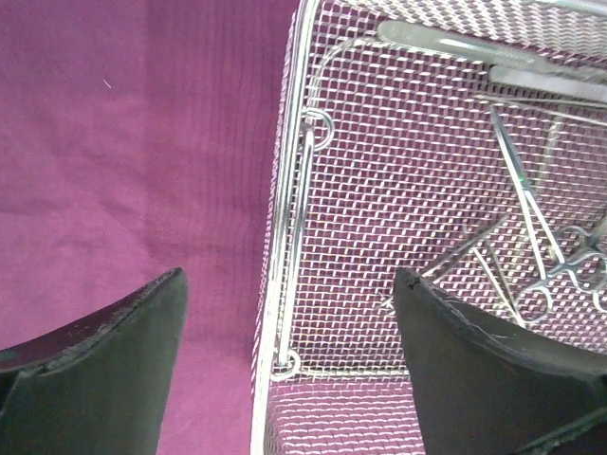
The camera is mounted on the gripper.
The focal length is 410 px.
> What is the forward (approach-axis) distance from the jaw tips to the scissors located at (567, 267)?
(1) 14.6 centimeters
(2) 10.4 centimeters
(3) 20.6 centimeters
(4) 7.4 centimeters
(4)
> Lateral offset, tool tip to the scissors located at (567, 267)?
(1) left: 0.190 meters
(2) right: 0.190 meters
(2)
